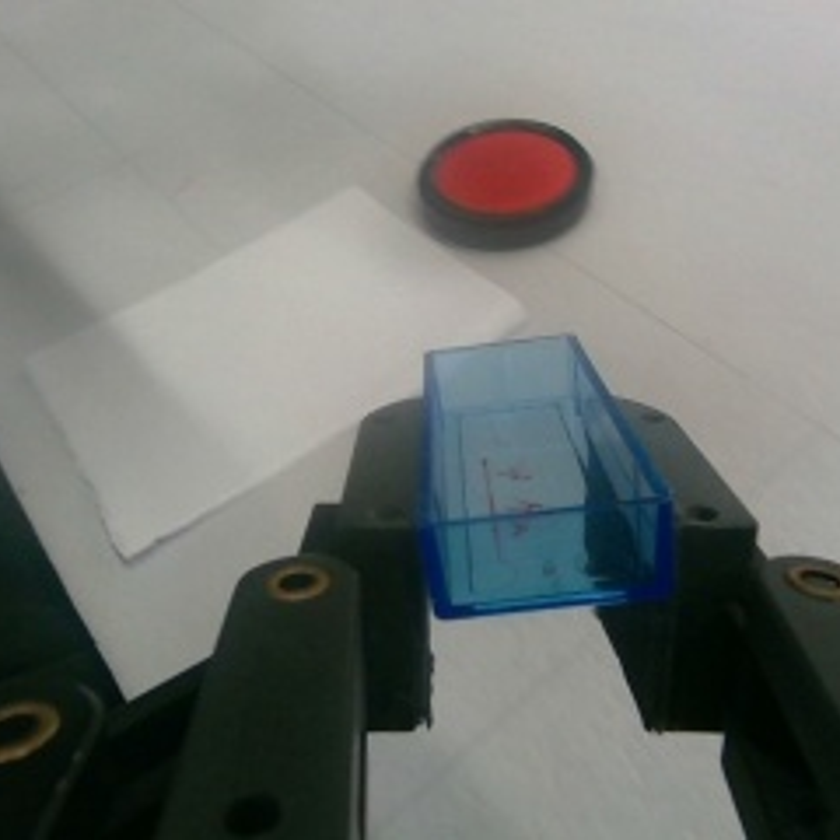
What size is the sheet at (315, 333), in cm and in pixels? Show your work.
Physical size ~ 14.7 cm
Opposite edges: (78, 457), (451, 263)
Size in pixels = sqrt((451 - 78)**2 + (457 - 263)**2) = 420 px
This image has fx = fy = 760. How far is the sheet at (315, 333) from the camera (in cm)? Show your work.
Distance = focal length * physical size / size in pixels = 760 * 14.7 / 420 = 26.6 cm
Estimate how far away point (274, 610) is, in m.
0.067
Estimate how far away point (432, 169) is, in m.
0.304
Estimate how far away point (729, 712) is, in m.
0.076
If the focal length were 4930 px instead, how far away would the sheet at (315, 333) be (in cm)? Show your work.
Distance = focal length * physical size / size in pixels = 4930 * 14.7 / 420 = 172.6 cm
